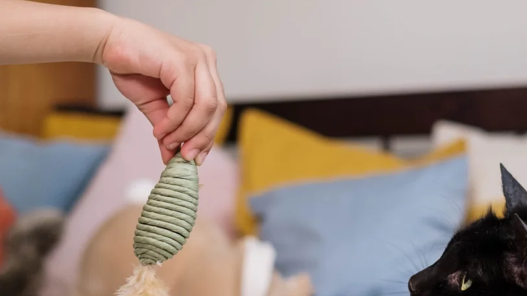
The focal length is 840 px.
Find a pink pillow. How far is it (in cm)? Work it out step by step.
Position in the image: (118, 195)
Edges: (45, 267), (220, 149)
Span in the image = sqrt((220 - 45)**2 + (267 - 149)**2) = 211 px
Actual span ~ 32.8 cm
Depth = focal length * actual span / span in the image = 840 * 32.8 / 211 = 130.6 cm
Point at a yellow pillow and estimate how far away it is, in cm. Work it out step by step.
Position in the image: (304, 159)
Edges: (240, 161), (463, 149)
Span in the image = sqrt((463 - 240)**2 + (161 - 149)**2) = 223 px
Actual span ~ 34.4 cm
Depth = focal length * actual span / span in the image = 840 * 34.4 / 223 = 129.6 cm
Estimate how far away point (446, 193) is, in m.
1.134
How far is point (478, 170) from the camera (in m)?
1.187
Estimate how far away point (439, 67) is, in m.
1.397
